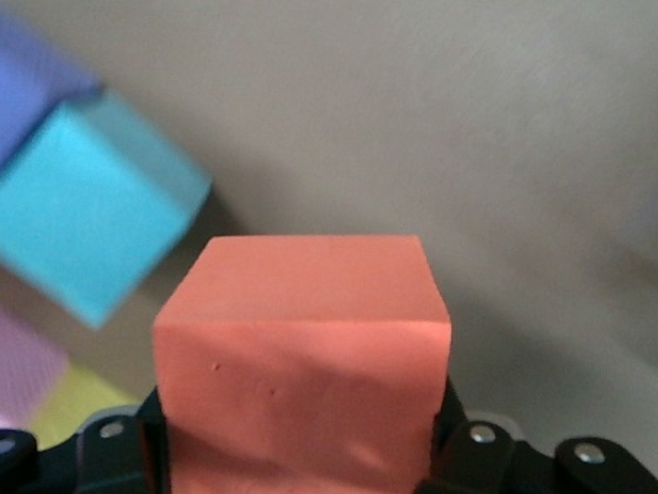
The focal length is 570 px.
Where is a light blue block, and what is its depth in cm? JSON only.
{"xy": [98, 197], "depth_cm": 20.8}
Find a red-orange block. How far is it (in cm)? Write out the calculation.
Position in the image: (302, 347)
Edges: (159, 381), (444, 381)
Size in the image = 444 - 159 = 285 px
Actual size: about 5.9 cm
Depth = focal length * actual size / size in the image = 570 * 5.9 / 285 = 11.8 cm
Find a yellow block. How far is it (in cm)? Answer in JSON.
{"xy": [82, 394], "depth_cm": 28.0}
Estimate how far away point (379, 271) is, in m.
0.143
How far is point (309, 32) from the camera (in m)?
0.257
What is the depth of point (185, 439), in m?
0.119
